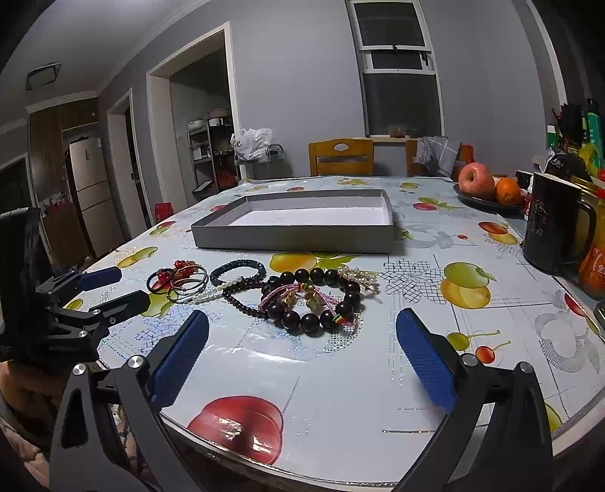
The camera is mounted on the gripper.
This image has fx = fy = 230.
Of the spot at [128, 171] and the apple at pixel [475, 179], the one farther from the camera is the spot at [128, 171].
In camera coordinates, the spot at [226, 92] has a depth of 2.75m.
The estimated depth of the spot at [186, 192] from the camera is 2.51m.
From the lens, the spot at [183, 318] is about 0.19m away.
